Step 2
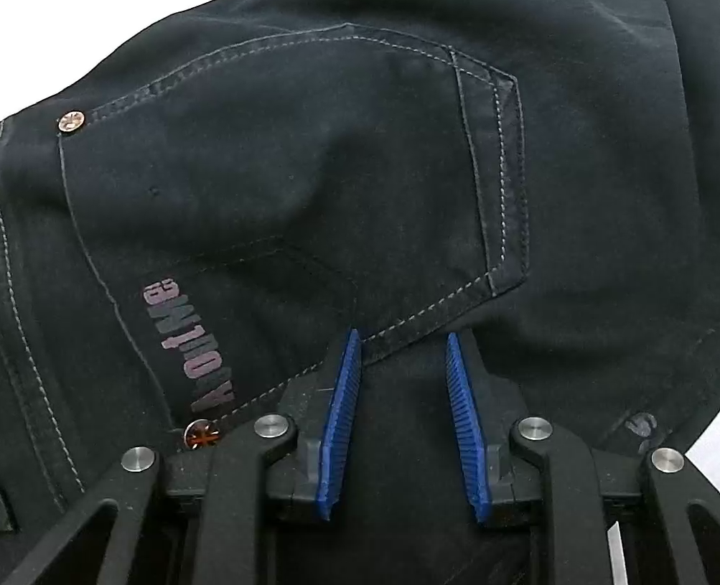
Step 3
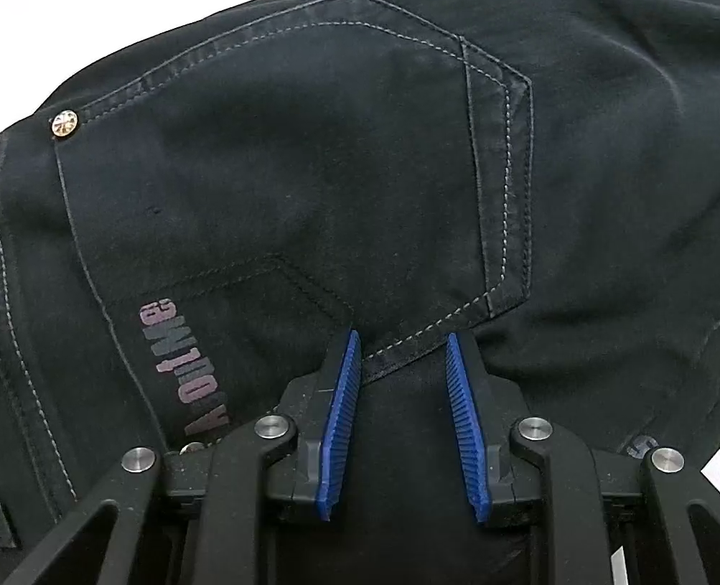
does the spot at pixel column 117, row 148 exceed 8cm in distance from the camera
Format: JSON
{"answer": true}
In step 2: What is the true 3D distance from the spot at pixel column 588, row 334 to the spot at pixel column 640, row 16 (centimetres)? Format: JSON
{"answer_cm": 16.1}
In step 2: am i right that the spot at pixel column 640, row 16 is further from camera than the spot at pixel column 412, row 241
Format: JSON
{"answer": true}
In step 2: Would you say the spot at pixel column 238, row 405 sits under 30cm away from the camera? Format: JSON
{"answer": true}
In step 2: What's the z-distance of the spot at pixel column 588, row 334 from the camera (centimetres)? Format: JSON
{"answer_cm": 11.4}
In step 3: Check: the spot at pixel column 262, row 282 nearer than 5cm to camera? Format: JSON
{"answer": false}
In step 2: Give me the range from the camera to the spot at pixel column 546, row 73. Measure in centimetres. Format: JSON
{"answer_cm": 13.5}
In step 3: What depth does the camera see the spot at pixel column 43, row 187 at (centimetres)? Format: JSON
{"answer_cm": 11.3}
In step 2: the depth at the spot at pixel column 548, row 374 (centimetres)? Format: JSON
{"answer_cm": 11.4}
